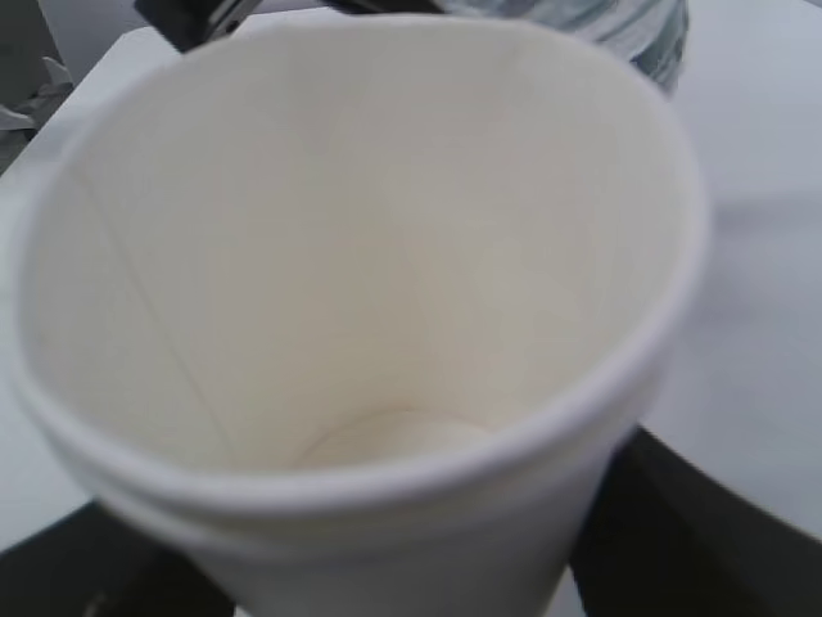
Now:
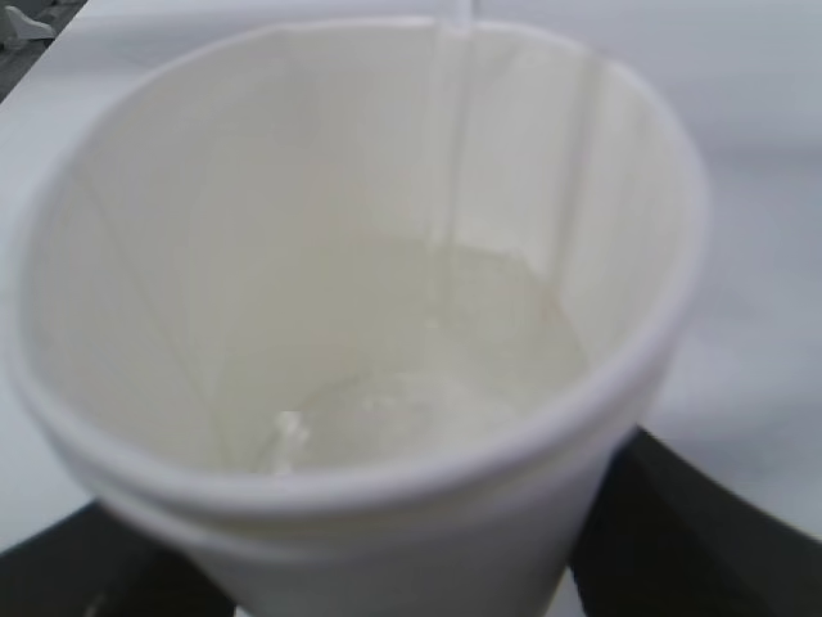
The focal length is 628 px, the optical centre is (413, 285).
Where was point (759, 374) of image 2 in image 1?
[662, 387]
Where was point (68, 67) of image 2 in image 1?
[55, 153]
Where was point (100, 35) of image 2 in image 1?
[85, 124]
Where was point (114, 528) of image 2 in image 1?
on the gripper
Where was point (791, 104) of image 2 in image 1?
[699, 162]
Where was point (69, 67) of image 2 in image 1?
[56, 153]
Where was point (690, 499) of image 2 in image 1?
on the gripper
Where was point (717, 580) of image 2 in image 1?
on the gripper
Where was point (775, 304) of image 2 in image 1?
[678, 328]
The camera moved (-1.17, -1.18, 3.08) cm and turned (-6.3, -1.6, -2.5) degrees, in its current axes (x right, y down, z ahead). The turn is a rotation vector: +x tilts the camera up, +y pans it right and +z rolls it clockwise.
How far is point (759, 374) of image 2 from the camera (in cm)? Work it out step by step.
Match in image 1: (662, 387)
Lens distortion: small
Corrected for the turn = (662, 387) rotated by (6.3, 1.6, 2.5) degrees = (676, 329)
Disparity in x = 676 - 759 = -83 px
Pixels from centre = 676 - 413 = 263 px
Depth = (focal length · move right - pixels from centre · move ahead) / disparity = (628 · (-1.17) - 263 · 3.08) / (-83) = (-734.76 - 810.04) / (-83) = -1544.8 / (-83) = 18.6 cm
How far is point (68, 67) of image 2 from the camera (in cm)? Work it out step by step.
Match in image 1: (55, 153)
Lens distortion: small
Corrected for the turn = (55, 153) rotated by (6.3, 1.6, 2.5) degrees = (75, 66)
Disparity in x = 75 - 68 = 7 px, too small to triangulate
Estimated depth ≈ 41.3 cm
